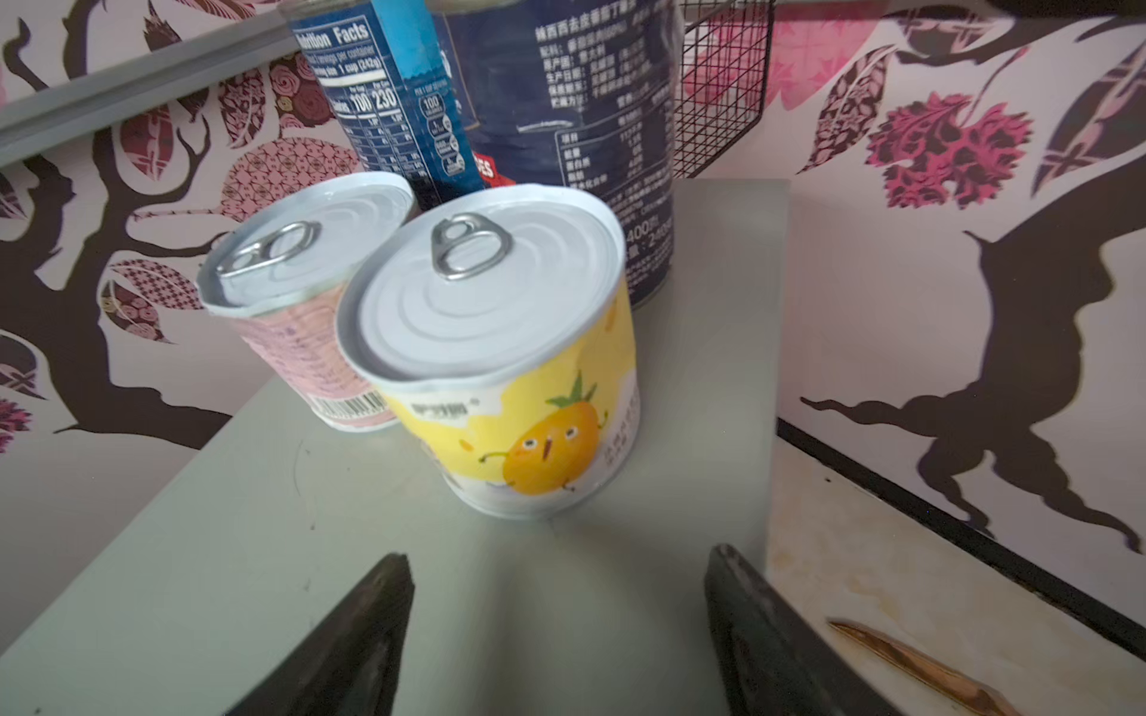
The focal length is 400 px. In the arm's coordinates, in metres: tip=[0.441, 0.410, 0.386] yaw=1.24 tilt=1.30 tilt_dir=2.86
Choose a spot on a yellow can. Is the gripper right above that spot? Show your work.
Yellow can: at (515, 383)
Spot straight below the gripper: (563, 593)
Error right in the picture ≈ 0.000 m
Error up in the picture ≈ 0.019 m
Picture right, in the arm's axes = (cos(yaw), sin(yaw)) = (cos(1.24), sin(1.24)) = (0.325, 0.946)
Picture up, in the arm's axes = (-sin(yaw), cos(yaw)) = (-0.946, 0.325)
Move = error right * picture right + error up * picture up = 0.000 * (0.325, 0.946) + 0.019 * (-0.946, 0.325) = (-0.018, 0.006) m
Target = tip + move = (0.441, 0.410) + (-0.018, 0.006) = (0.423, 0.416) m
Distance to move = sqrt((-0.018)^2 + 0.006^2) = 0.019 m
Lined up (within 0.02 m)? 0.019 < 0.02, so yes
